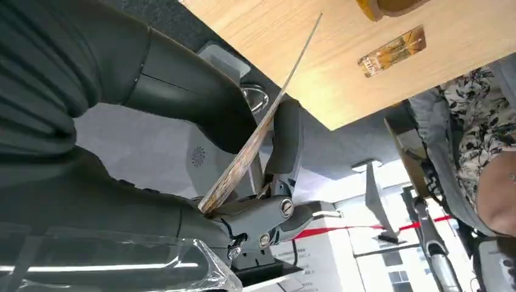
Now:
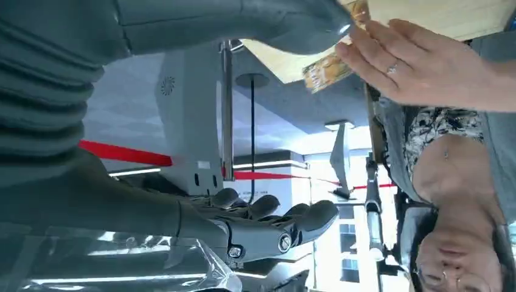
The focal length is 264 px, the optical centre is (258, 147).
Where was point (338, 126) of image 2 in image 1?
[365, 166]
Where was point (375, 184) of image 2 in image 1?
[429, 221]
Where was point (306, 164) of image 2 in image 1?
[339, 212]
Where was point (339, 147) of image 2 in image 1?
[371, 187]
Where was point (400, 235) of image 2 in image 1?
[482, 279]
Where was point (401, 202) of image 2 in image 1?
[468, 239]
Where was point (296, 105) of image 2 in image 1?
[318, 153]
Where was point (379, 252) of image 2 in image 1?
out of view
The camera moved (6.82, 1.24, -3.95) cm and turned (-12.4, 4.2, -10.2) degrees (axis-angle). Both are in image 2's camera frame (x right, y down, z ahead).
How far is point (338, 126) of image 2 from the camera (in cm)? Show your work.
Match in image 1: (365, 166)
Lens distortion: small
Corrected for the turn = (365, 166) rotated by (12.4, -4.2, 10.2) degrees = (343, 126)
Shift in x = 343 − 338 = 5 px, too small to triangulate
Estimated depth ≈ 375.5 cm
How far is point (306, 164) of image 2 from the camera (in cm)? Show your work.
Match in image 1: (339, 212)
Lens distortion: small
Corrected for the turn = (339, 212) rotated by (12.4, -4.2, 10.2) degrees = (309, 164)
Shift in x = 309 − 306 = 3 px, too small to triangulate
Estimated depth ≈ 601.4 cm
